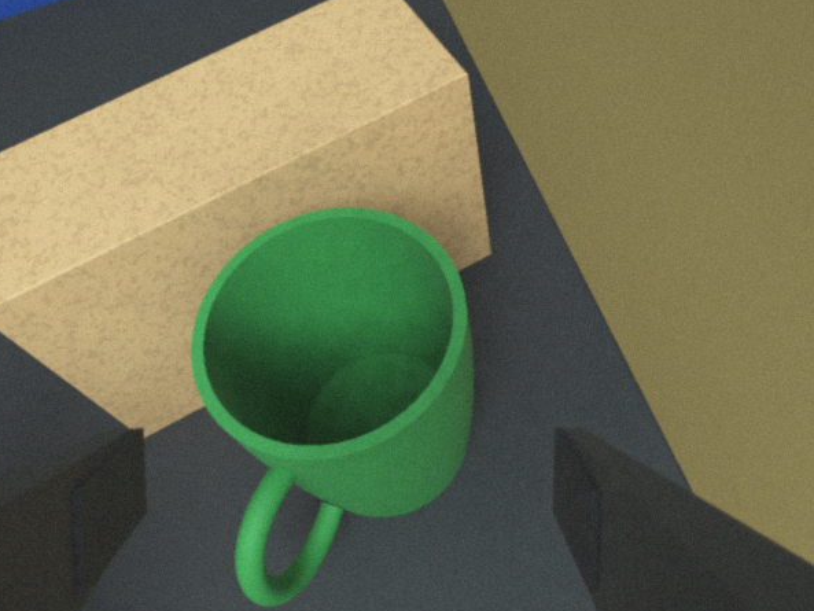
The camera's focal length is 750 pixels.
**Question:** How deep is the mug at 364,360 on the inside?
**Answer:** 10.4 cm.

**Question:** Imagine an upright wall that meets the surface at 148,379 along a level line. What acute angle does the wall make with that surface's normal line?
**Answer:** 90°.

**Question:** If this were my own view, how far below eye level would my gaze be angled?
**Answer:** 59°.

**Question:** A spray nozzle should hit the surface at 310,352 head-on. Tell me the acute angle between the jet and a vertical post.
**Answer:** 83°.

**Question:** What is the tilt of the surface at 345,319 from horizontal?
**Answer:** 84°.

